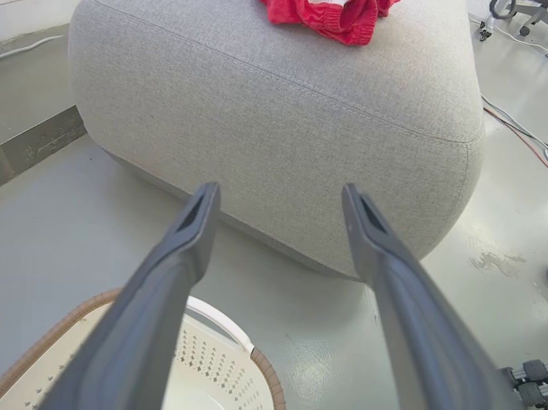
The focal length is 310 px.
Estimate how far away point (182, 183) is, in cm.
42.5
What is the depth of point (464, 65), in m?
0.381
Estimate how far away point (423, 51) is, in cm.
35.8
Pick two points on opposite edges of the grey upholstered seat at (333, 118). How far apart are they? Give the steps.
Physical size ≈ 50.7 cm
Endpoints: (81, 115), (482, 121)
Size in pixels = √((482 - 81)² + (121 - 115)²) = 401 px
